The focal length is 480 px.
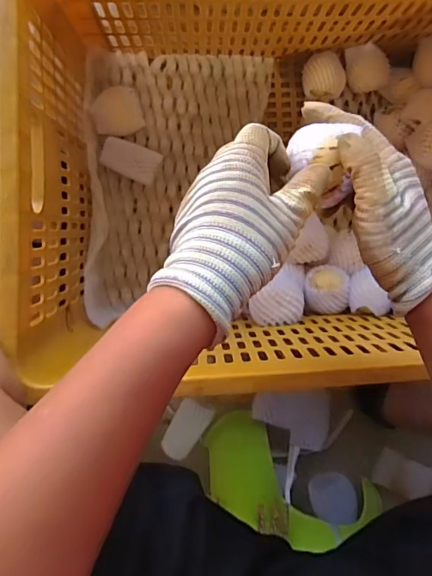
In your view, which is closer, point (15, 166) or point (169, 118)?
point (15, 166)

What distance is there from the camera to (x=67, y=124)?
0.555m

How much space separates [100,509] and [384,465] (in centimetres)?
59.3

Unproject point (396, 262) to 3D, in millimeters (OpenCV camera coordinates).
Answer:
(121, -20, 319)

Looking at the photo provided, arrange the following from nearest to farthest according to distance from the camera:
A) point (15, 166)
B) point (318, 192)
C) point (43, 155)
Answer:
point (318, 192)
point (15, 166)
point (43, 155)

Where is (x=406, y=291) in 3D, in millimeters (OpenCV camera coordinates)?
(130, -1, 328)

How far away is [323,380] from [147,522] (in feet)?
0.566

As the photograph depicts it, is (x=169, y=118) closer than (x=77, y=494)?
No

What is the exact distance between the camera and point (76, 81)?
0.594 meters

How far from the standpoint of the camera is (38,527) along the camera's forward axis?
25.3 cm

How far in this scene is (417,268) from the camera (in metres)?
0.320

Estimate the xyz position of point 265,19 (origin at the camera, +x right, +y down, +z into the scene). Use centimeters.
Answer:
(6.2, -33.6, 54.0)

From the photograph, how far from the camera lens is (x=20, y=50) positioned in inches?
15.55

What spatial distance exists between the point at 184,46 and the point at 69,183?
0.824ft

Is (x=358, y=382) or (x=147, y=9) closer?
(x=358, y=382)

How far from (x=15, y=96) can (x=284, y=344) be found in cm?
34.5

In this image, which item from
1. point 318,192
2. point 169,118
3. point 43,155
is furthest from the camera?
point 169,118

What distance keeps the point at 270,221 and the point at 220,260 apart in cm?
4.1

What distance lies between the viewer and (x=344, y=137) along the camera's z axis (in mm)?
319

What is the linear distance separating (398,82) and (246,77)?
0.743 feet

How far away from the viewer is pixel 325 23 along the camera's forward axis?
0.556 metres

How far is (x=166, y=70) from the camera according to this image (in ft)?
2.201

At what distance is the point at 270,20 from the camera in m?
0.543
